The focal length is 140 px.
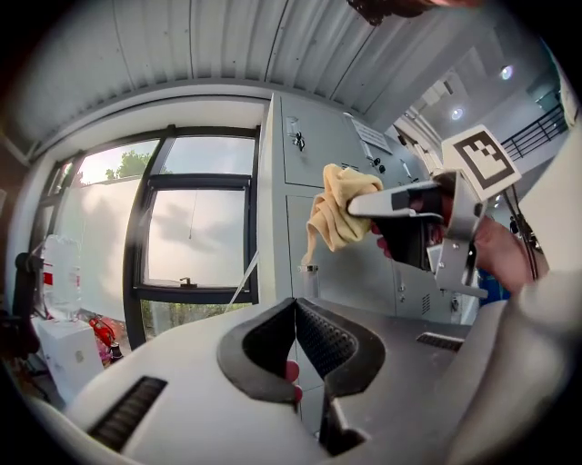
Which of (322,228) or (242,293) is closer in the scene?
(322,228)

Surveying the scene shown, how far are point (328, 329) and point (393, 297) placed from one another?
0.363 m

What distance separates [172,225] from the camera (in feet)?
2.586

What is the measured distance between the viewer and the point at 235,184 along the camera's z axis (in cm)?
96.8

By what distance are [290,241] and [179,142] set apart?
62.51 inches

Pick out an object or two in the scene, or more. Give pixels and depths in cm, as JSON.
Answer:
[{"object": "cloth", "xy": [336, 213], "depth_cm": 17.4}]

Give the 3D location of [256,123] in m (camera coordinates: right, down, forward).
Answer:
(-0.350, -1.096, 1.139)

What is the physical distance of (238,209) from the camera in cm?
95.4

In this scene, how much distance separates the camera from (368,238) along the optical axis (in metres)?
0.320

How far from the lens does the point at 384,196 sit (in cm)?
12.7

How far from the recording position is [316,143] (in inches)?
14.09

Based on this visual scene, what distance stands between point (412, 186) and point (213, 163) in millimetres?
1325

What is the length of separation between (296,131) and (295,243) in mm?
331

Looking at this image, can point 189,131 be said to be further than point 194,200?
Yes

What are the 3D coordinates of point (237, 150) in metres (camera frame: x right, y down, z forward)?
(-0.508, -0.773, 1.130)

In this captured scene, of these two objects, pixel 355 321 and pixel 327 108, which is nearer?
pixel 355 321

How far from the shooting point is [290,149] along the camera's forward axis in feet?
1.056

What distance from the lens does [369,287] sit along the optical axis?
0.285m
